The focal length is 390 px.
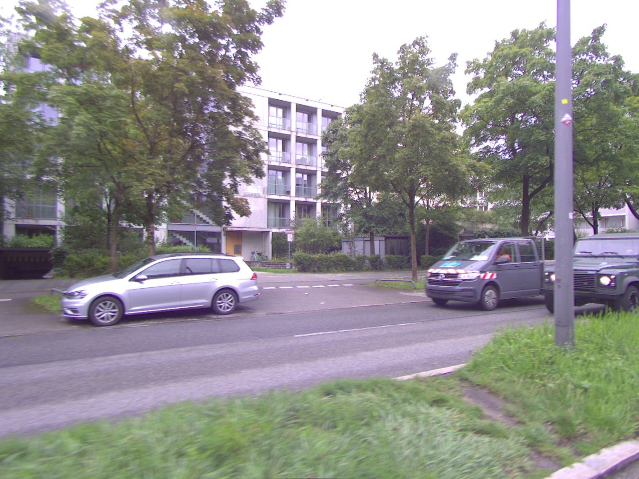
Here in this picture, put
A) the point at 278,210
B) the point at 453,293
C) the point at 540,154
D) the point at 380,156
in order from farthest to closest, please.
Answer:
the point at 278,210 → the point at 540,154 → the point at 380,156 → the point at 453,293

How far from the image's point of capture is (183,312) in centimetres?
960

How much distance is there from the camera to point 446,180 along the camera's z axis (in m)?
14.7

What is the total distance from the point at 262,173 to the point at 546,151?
12.9 m

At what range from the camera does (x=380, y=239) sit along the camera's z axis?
3177 cm

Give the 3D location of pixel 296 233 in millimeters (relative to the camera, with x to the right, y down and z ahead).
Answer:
(-1773, -408, 29821)

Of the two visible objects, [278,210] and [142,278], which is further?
[278,210]

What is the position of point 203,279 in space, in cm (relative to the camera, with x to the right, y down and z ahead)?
(-282, 92, 944)

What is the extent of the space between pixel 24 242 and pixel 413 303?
26.1 m

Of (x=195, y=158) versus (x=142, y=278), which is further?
(x=195, y=158)

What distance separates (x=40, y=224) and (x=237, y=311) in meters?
26.7

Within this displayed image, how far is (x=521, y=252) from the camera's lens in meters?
11.8

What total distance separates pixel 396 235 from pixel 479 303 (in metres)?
24.2

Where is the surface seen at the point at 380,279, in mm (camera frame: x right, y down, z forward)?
(2608, 1659, 16980)

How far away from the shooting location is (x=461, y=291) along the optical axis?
1102cm

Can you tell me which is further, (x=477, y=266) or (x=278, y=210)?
(x=278, y=210)

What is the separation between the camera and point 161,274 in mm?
9073

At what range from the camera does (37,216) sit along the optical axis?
94.4ft

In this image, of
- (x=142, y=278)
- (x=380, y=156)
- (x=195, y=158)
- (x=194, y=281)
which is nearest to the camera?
(x=142, y=278)

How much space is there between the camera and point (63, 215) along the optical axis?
78.9ft

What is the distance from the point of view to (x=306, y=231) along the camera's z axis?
27.9 m

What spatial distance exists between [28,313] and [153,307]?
2874mm

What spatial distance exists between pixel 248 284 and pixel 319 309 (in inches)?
76.7
